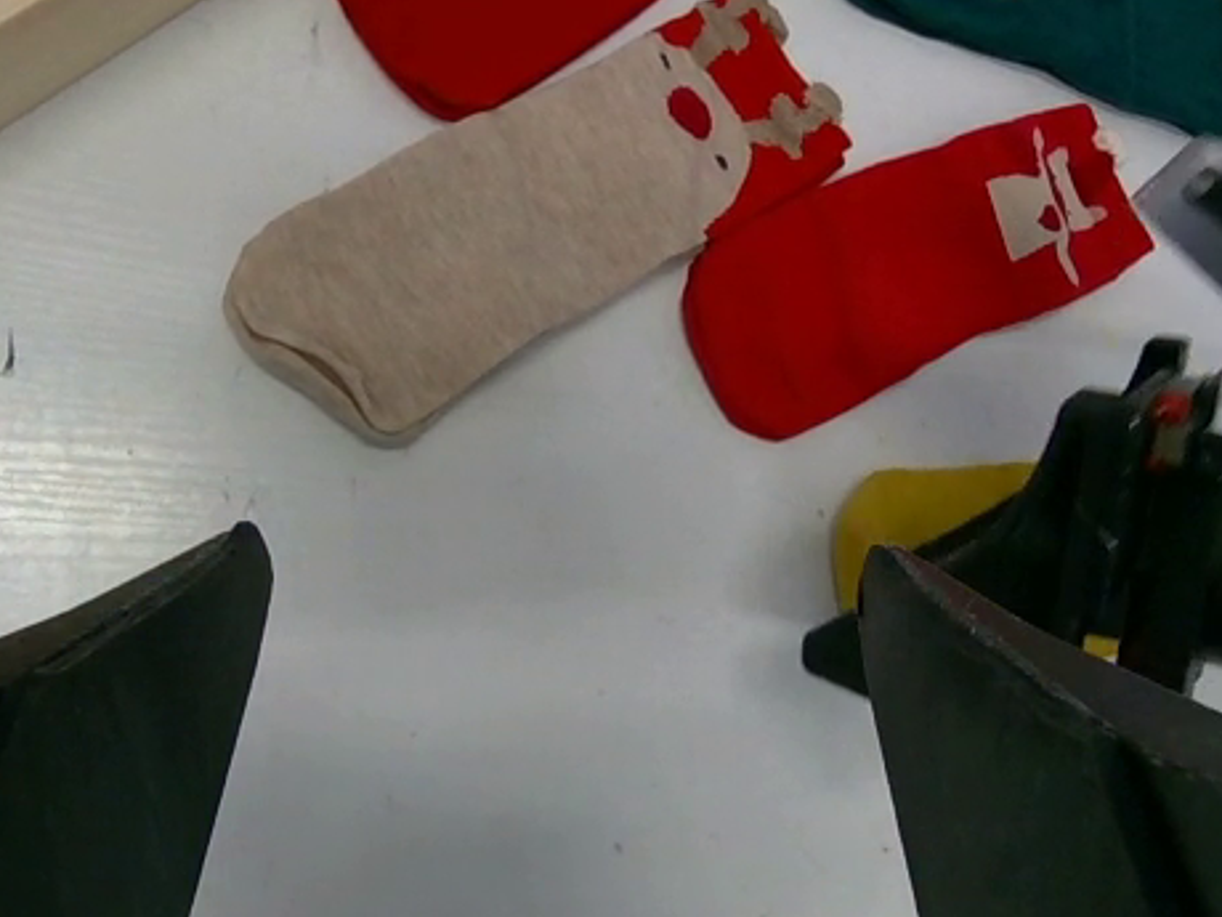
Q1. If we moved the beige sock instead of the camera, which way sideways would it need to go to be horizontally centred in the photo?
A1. right

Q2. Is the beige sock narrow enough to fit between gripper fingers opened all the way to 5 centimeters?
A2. no

